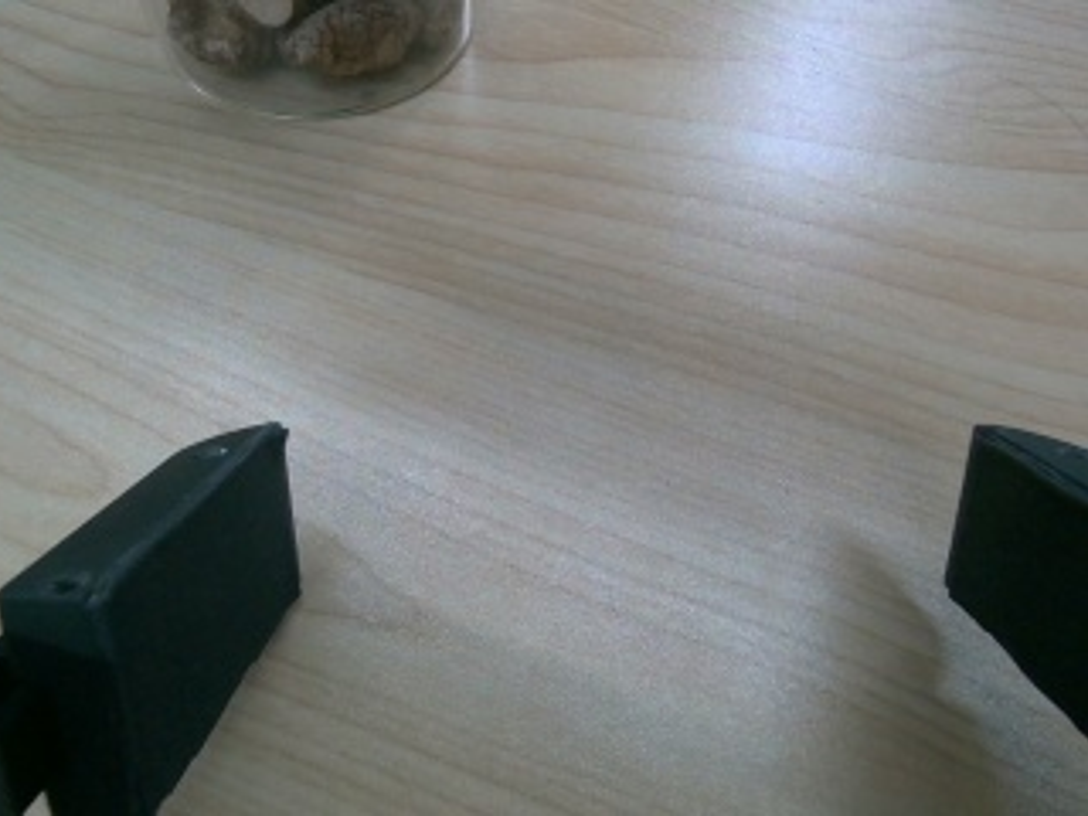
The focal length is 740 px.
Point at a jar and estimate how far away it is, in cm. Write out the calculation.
Pixel: (287, 59)
Edge pixels: (171, 57), (457, 57)
Size in pixels = 457 - 171 = 286 px
Actual size ≈ 5.4 cm
Depth = focal length × actual size / size in pixels = 740 × 5.4 / 286 = 14.0 cm
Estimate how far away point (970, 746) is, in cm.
9.3
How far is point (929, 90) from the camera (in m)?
0.159
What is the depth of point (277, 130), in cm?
13.9
